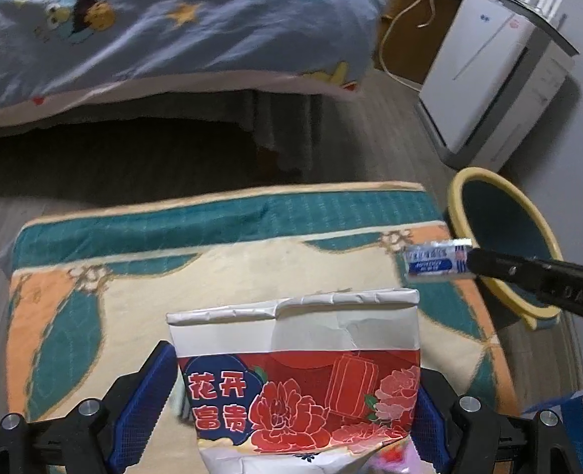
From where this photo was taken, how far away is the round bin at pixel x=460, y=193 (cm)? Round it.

37cm

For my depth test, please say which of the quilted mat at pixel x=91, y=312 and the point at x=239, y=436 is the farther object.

the quilted mat at pixel x=91, y=312

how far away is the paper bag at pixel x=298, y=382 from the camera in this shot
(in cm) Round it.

8cm

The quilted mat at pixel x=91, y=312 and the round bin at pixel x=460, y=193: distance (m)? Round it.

0.45m

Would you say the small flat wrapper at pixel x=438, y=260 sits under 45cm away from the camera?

yes

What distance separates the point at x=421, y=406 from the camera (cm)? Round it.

7cm

